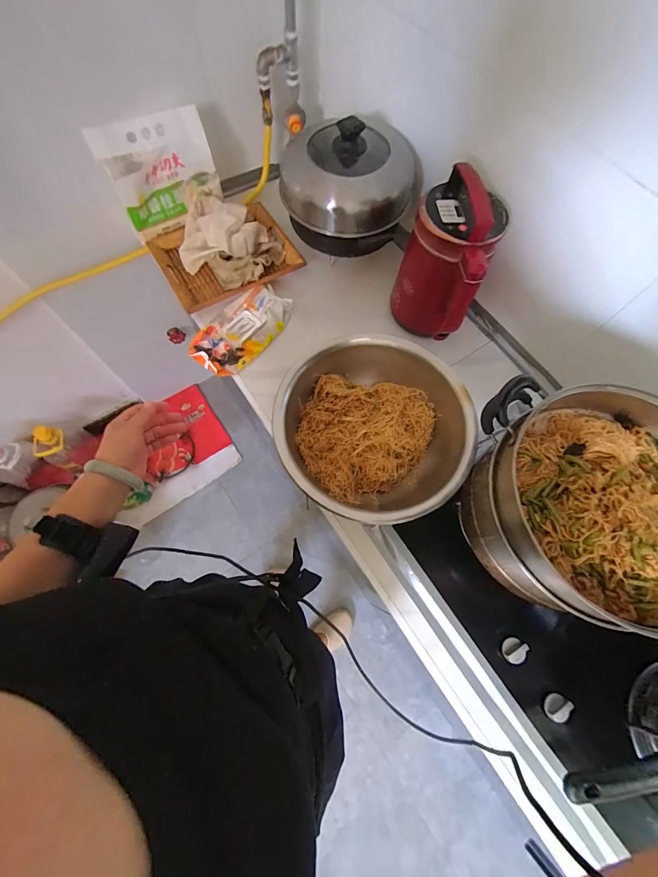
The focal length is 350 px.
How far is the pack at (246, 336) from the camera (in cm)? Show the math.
Endpoints: (205, 369), (285, 298)
True span ≈ 25.8 cm
Span in the image = √((285 − 205)² + (369 − 298)²) = 107 px
Distance = focal length × true span / span in the image = 350 × 25.8 / 107 = 84.4 cm
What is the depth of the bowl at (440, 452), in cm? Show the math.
Endpoints: (272, 431), (478, 431)
True span ≈ 41.0 cm
Span in the image = 478 − 272 = 206 px
Distance = focal length × true span / span in the image = 350 × 41.0 / 206 = 69.7 cm
